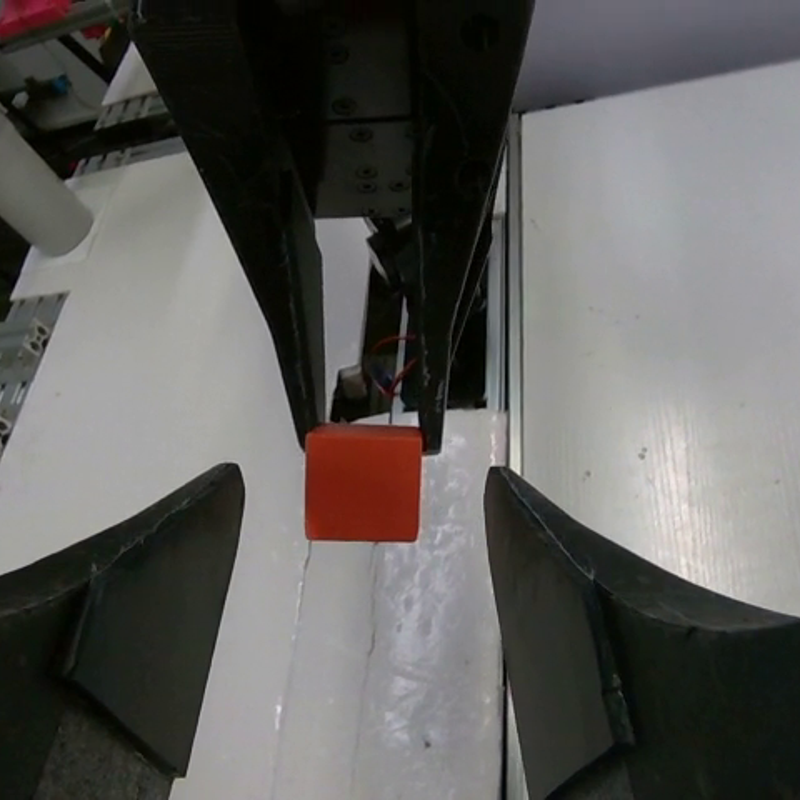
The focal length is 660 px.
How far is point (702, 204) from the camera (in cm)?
54.8
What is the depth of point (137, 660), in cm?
8.8
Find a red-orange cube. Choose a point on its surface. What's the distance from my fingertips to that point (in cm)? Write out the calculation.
Where the fingertips would meet: pixel (360, 479), depth ≈ 14.9 cm
Red-orange cube: pixel (362, 467), depth ≈ 17.0 cm
Ahead = object depth − fingertip depth = 17.0 − 14.9 = 2.1 cm
Right of the fingertips ≈ 0.0 cm
Down from the fingertips ≈ 0.0 cm
Distance = √(ahead² + right² + down²) = √(2.1² + 0.0² + 0.0²) = 2.1 cm
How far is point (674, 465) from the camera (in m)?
0.446
